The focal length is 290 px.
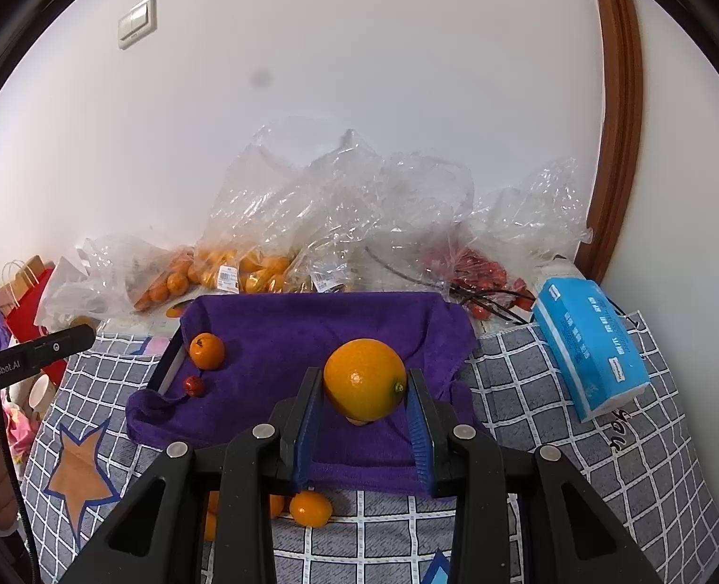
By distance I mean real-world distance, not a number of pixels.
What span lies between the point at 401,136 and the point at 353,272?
211 millimetres

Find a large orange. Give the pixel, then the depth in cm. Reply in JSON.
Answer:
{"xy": [364, 385], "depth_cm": 9.9}

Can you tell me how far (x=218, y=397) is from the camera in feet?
0.903

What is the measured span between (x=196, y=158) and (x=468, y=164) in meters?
0.433

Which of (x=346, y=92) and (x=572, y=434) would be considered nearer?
(x=572, y=434)

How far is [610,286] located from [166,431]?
71.3cm

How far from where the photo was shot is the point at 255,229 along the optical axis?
15.61 inches

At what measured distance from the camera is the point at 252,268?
1.317 ft

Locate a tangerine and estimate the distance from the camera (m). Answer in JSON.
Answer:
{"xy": [207, 350], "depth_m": 0.289}

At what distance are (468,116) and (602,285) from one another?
0.412m

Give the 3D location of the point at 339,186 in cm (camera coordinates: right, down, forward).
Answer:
(-2.3, -12.3, 32.3)

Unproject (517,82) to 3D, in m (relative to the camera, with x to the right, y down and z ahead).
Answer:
(0.229, -0.312, 0.299)

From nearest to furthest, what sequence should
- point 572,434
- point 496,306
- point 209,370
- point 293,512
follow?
point 293,512, point 572,434, point 209,370, point 496,306

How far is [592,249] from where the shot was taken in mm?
424

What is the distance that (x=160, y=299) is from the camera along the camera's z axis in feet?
1.363

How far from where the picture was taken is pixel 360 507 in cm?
18.8

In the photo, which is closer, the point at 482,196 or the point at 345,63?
the point at 345,63

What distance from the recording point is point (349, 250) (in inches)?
13.57

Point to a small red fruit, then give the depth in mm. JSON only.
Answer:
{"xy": [194, 386], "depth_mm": 267}

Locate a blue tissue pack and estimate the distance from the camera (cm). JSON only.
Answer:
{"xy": [591, 344], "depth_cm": 20.9}

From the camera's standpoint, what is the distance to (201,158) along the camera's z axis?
39.1 cm
